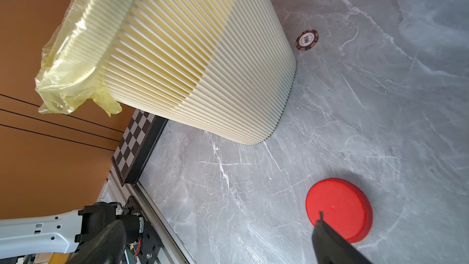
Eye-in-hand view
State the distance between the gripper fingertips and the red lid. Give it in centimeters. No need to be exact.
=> 20
